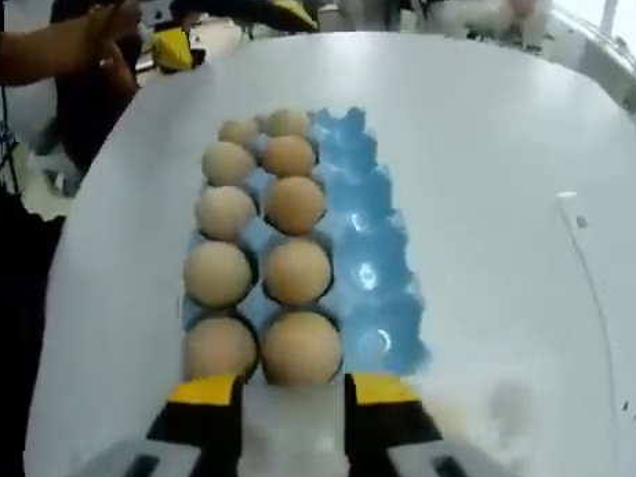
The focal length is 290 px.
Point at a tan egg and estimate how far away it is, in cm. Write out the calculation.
Pixel: (304, 346)
Endpoints: (262, 348), (341, 348)
Span in the image = 341 - 262 = 79 px
Physical span ≈ 4.0 cm
Depth = focal length × physical span / span in the image = 290 × 4.0 / 79 = 14.7 cm
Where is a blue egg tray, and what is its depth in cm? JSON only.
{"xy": [374, 305], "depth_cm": 16.5}
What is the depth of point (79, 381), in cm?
17.2
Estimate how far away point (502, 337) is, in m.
0.159
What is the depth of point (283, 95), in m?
0.341
